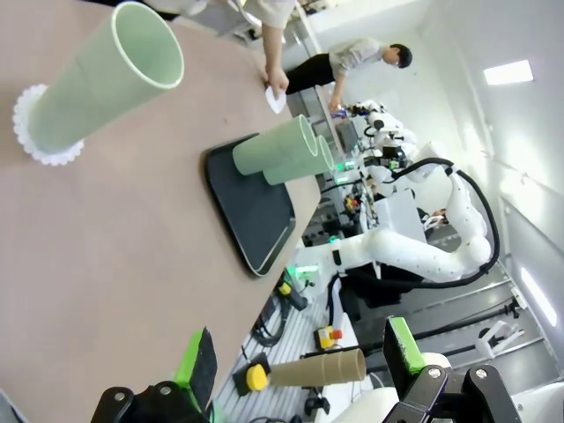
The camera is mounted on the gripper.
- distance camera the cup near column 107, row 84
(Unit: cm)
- 20.4cm
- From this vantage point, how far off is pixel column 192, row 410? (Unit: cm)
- 8.5cm
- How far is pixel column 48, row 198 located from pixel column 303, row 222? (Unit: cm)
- 76.1cm
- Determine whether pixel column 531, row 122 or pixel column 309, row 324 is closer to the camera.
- pixel column 309, row 324
